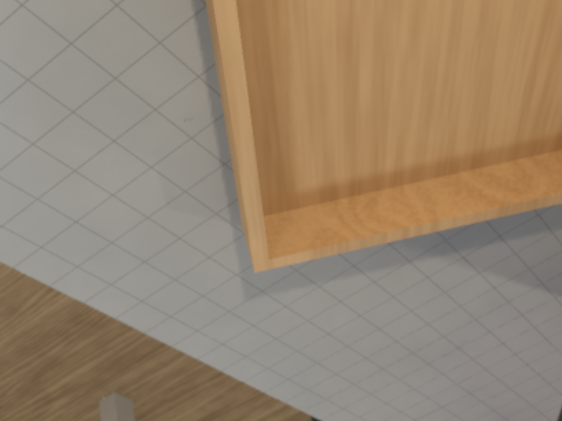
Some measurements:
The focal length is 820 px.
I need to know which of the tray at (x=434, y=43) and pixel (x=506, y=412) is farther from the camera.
pixel (x=506, y=412)

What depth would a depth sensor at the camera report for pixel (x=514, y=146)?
roughly 39.1 centimeters

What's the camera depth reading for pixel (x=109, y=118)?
roughly 32.5 centimeters

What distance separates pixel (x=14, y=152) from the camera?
roughly 32.7 centimeters

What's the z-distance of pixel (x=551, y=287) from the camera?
roughly 50.3 centimeters

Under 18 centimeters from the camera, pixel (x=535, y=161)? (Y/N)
N

